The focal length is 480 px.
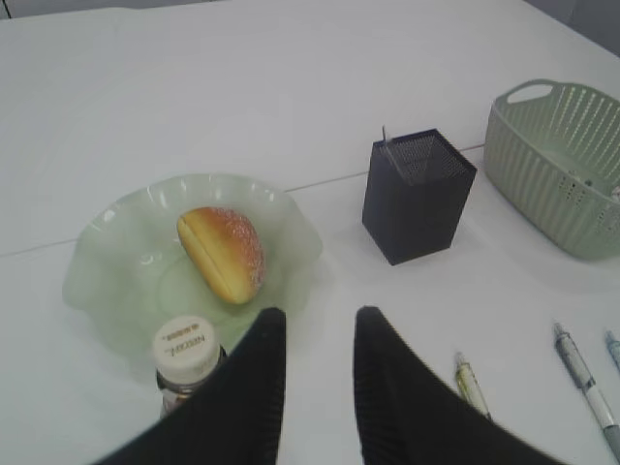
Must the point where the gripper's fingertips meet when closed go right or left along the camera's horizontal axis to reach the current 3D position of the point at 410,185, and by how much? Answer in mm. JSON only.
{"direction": "right", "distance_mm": 83}

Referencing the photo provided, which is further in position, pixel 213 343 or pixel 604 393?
pixel 604 393

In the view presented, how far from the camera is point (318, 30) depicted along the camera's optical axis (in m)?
0.880

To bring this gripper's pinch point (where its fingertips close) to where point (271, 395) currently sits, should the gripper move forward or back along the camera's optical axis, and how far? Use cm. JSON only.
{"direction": "back", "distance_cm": 2.6}

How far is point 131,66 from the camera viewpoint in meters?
0.766

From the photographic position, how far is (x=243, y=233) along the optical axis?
0.433m

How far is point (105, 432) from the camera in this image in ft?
1.201

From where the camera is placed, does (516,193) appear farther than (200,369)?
Yes

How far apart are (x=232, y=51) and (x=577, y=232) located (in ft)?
1.957

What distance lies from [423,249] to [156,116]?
414 millimetres

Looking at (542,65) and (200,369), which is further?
(542,65)

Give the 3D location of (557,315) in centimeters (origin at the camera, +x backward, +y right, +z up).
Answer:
(-45.1, 23.1, -9.4)

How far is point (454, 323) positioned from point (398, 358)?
37.6 centimetres

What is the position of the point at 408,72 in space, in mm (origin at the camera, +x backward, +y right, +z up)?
(-778, 158, 233)

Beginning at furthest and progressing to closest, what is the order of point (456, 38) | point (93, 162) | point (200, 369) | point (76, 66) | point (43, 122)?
point (456, 38), point (76, 66), point (43, 122), point (93, 162), point (200, 369)

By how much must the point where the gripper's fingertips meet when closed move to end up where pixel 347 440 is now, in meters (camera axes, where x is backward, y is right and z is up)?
(-0.245, 0.025, -0.139)

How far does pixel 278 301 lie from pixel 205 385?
346 mm

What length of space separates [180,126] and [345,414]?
442mm

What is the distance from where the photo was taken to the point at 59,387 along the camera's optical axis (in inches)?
15.38

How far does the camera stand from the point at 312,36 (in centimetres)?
86.3

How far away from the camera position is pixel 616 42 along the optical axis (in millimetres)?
1062

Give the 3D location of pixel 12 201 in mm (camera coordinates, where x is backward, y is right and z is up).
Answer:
(-542, -337, 15)

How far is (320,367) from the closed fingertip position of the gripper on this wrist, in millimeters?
303

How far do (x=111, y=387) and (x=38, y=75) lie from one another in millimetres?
560

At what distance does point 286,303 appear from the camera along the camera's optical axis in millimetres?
409

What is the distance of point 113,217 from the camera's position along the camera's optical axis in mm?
457

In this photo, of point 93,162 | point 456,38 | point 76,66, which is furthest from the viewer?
point 456,38
